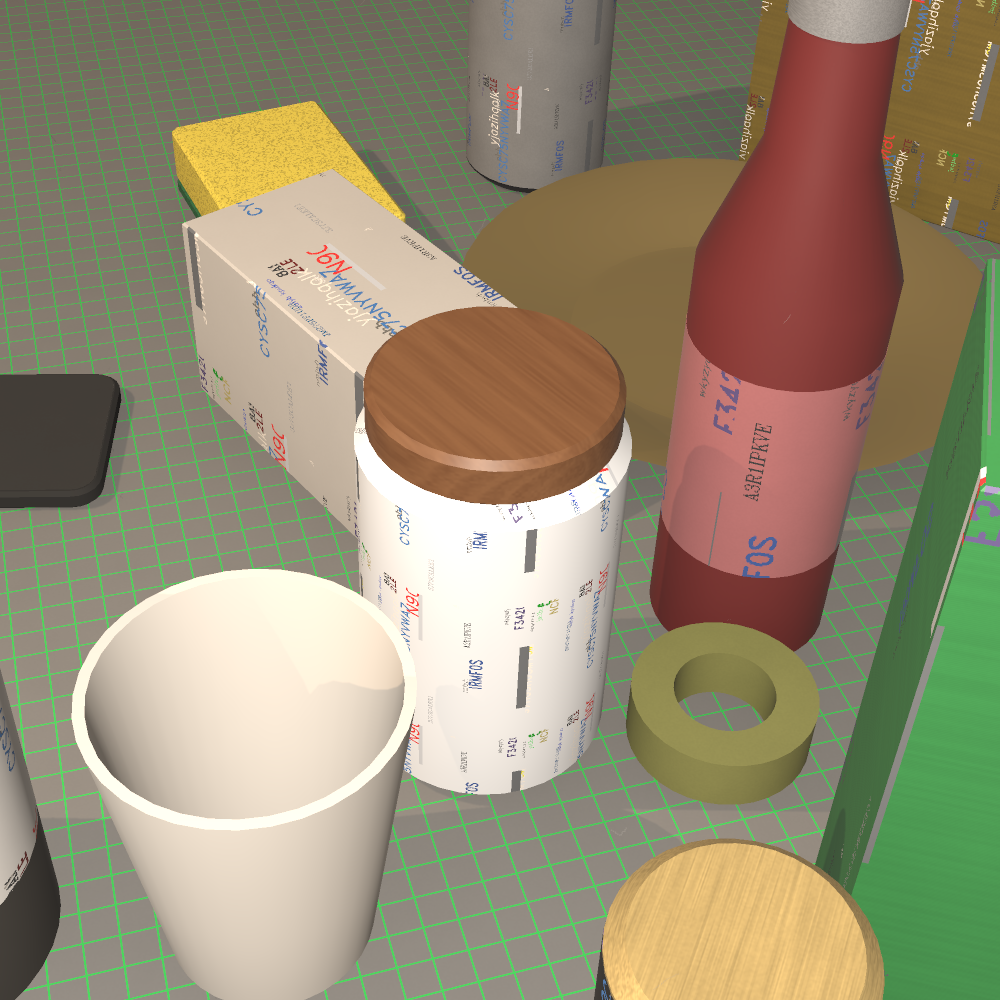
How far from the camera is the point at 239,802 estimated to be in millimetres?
458

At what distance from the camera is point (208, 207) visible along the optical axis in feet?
2.254

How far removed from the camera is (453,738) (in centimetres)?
46.1

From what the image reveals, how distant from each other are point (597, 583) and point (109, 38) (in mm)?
541

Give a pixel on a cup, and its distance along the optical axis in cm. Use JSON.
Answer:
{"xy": [252, 742], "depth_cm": 44.7}

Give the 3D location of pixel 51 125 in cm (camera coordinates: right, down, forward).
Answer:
(-21.9, -18.3, 77.4)

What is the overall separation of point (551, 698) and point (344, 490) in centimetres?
13.7

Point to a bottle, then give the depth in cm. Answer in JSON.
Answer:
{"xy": [785, 339], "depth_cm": 43.9}

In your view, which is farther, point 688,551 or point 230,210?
point 230,210

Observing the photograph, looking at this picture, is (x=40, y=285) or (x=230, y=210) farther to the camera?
(x=40, y=285)

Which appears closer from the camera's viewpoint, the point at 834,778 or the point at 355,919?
the point at 355,919

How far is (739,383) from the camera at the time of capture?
0.455 metres

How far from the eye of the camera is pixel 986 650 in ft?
0.966

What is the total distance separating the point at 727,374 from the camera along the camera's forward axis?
456mm

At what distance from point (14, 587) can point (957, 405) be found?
1.122 ft

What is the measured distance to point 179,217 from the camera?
2.353ft

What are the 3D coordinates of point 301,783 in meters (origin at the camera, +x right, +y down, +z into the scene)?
(-0.057, 0.082, 0.456)

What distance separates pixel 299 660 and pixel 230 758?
0.041 metres

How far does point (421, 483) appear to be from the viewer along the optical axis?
404 mm
